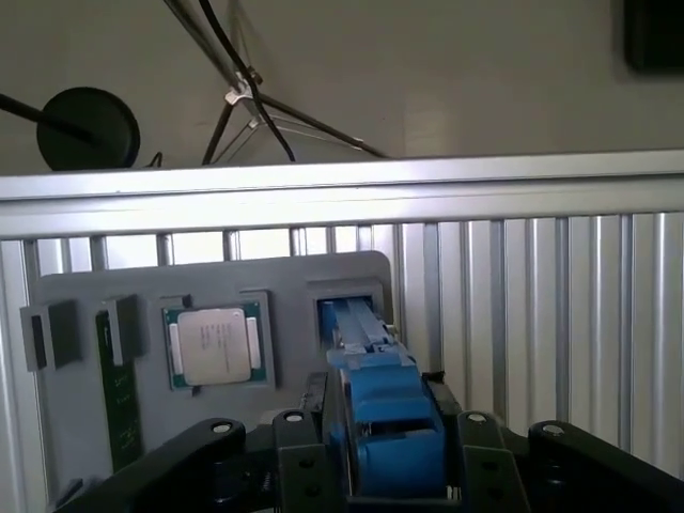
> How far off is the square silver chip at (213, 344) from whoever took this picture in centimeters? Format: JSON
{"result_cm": 23.7}
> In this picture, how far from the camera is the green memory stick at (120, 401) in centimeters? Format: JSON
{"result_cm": 23.4}
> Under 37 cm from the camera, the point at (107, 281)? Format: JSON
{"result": true}
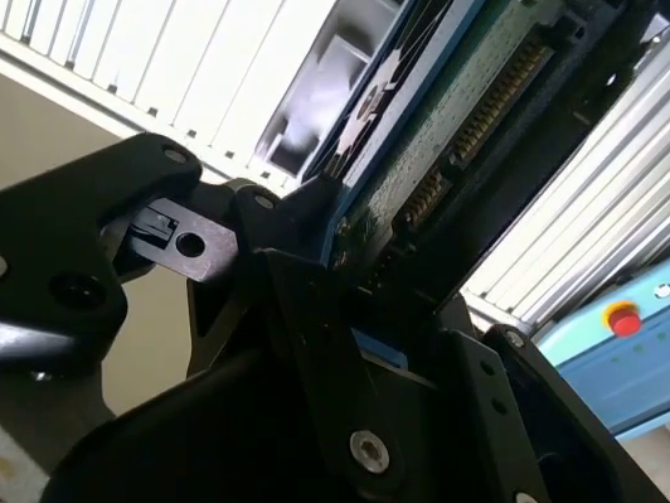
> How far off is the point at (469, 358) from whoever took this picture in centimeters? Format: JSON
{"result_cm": 9.8}
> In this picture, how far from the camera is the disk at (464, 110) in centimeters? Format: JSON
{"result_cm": 10.0}
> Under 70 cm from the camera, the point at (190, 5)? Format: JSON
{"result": true}
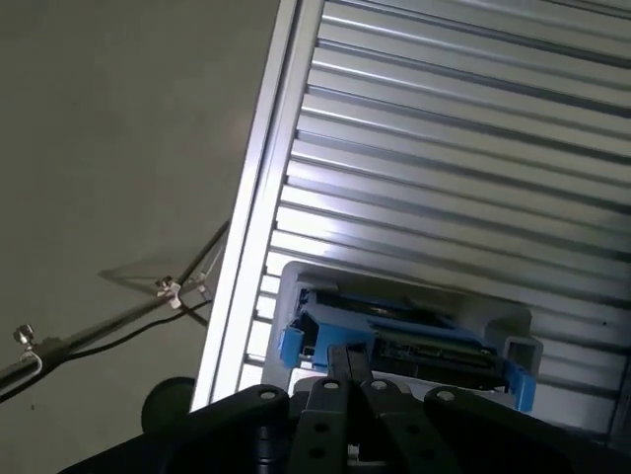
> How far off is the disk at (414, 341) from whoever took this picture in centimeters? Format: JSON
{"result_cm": 18.8}
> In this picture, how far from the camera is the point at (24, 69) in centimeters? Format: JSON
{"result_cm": 118.3}
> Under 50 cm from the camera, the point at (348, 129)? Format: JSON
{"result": true}
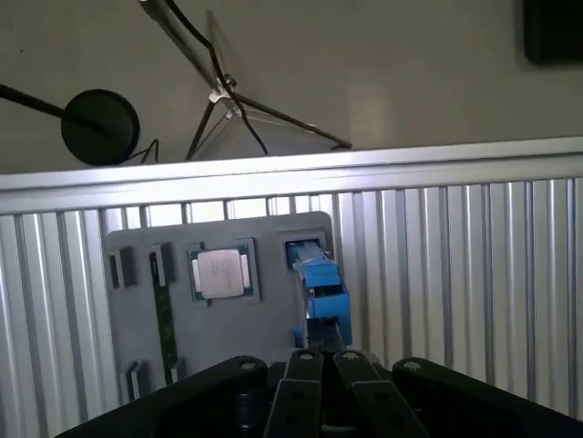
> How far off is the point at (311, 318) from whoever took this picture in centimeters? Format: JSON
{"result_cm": 17.3}
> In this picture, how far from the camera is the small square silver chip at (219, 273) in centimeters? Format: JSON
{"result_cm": 32.0}
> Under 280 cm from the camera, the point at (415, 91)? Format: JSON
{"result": true}
